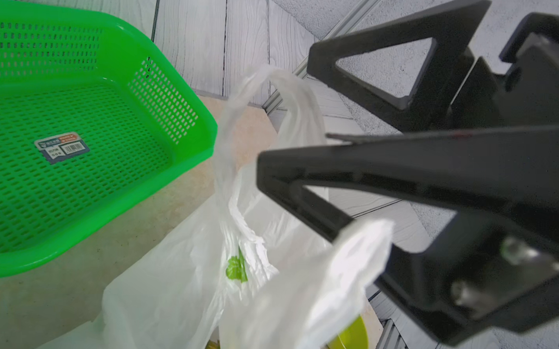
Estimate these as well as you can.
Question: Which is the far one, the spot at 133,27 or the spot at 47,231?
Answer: The spot at 133,27.

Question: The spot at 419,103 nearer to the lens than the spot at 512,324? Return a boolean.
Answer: False

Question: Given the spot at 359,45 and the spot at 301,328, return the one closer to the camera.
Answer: The spot at 301,328.

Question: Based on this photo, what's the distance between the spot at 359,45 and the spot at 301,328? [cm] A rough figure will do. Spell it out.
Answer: Twelve centimetres.

